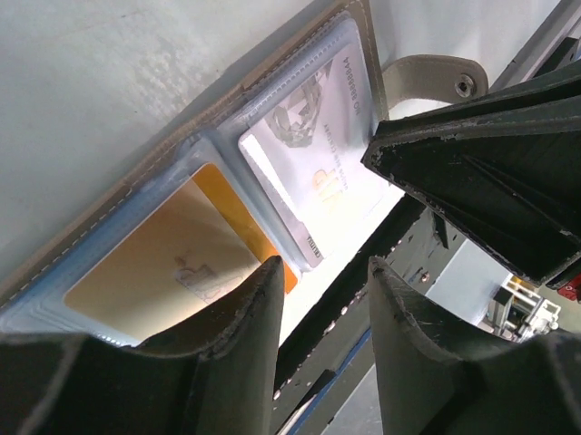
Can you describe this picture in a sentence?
Black gripper fingers are over a stitched holder with clear pockets containing a white card and an orange-gold card, on a pale surface.

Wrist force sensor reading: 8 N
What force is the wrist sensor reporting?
8 N

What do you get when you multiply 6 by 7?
Multiplying 6 by 7 gives 42.

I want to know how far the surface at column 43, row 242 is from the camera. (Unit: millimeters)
107 mm

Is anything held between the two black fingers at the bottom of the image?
No, those two fingers are apart with nothing gripped between them.

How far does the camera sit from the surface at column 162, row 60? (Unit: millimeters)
105 mm

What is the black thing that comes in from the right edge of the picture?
It is a black, wedge-shaped part that looks like the finger of another gripper.

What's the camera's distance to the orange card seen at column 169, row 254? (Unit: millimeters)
123 mm

